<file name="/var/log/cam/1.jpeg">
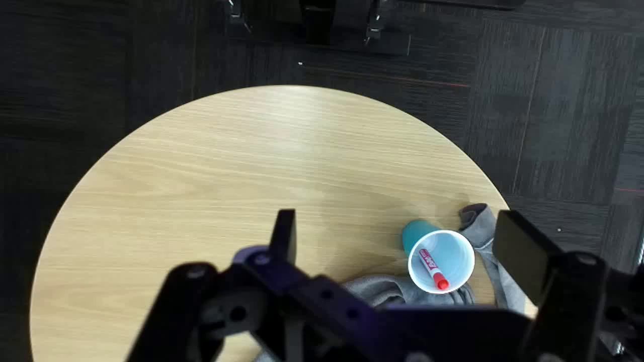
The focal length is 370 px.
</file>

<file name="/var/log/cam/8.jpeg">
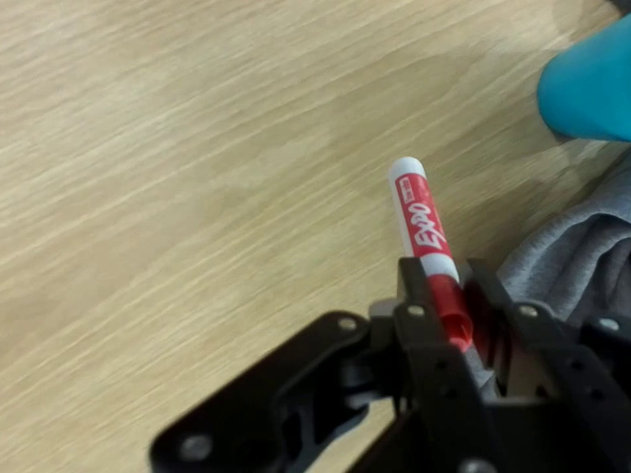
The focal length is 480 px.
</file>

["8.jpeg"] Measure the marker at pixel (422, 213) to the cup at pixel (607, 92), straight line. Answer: 14.3 cm.
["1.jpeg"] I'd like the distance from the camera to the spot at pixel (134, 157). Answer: 60.8 cm.
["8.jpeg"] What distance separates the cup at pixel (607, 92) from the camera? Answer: 24.6 cm.
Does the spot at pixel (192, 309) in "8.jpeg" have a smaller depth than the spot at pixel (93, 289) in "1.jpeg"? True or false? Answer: True.
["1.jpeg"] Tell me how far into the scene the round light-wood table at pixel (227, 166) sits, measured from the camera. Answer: 61.9 cm.
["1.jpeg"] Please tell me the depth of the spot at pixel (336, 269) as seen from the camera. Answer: 65.7 cm.
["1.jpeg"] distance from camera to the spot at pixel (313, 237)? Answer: 64.6 cm.
